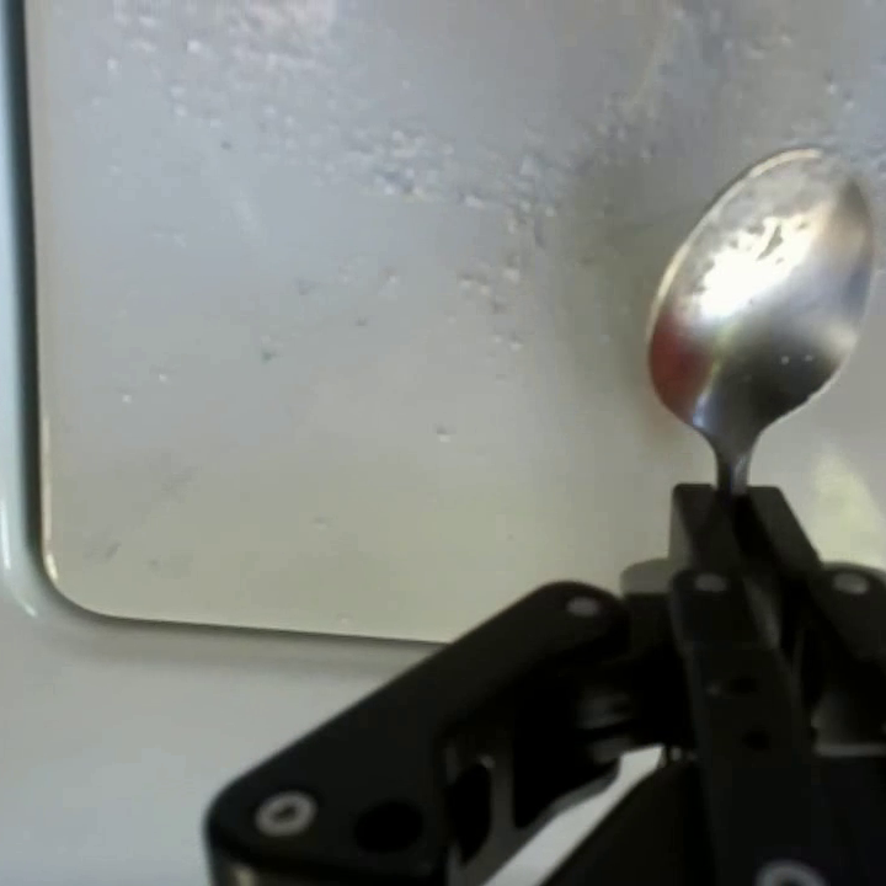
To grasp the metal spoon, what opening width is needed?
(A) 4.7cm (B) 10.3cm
(A) 4.7cm
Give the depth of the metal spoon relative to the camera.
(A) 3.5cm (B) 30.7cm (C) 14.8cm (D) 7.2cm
(C) 14.8cm
